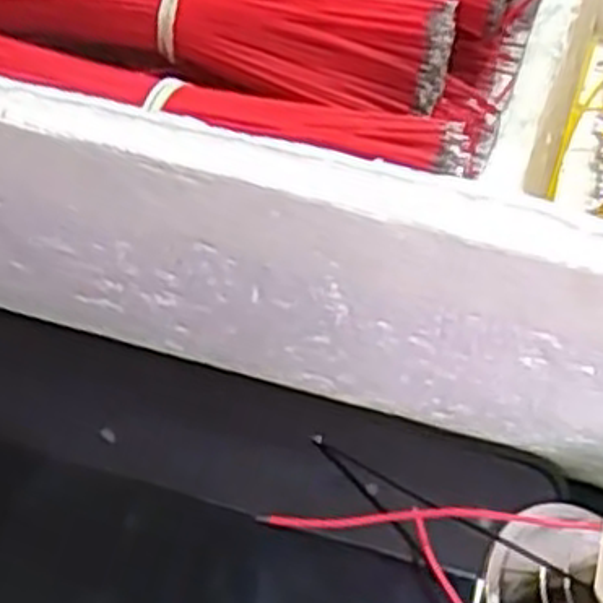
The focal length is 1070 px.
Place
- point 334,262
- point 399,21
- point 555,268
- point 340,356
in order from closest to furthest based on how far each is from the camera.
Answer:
point 555,268 < point 334,262 < point 340,356 < point 399,21

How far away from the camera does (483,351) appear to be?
226mm

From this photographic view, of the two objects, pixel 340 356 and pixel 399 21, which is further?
pixel 399 21

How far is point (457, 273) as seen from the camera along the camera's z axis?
0.209m

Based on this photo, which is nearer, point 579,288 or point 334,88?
point 579,288

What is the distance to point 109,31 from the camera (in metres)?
0.293

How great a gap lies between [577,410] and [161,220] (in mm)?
99

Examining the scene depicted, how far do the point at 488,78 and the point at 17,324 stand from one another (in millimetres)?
146

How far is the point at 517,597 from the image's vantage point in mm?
219

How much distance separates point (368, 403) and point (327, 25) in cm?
9.7

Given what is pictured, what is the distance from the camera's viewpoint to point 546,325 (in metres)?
0.212

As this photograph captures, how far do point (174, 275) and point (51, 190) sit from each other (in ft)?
0.108

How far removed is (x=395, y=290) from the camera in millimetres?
221

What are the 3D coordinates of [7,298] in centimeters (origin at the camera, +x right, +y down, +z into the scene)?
(-7.5, -0.1, 27.7)

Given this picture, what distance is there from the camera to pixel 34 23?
294 mm

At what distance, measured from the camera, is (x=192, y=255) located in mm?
237

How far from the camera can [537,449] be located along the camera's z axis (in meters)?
0.246

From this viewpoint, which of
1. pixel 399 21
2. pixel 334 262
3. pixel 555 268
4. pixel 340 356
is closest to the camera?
pixel 555 268

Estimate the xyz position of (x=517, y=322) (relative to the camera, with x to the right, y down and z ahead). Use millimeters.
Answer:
(44, 4, 214)

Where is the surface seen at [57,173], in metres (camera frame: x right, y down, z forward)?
(-0.052, -0.027, 0.230)
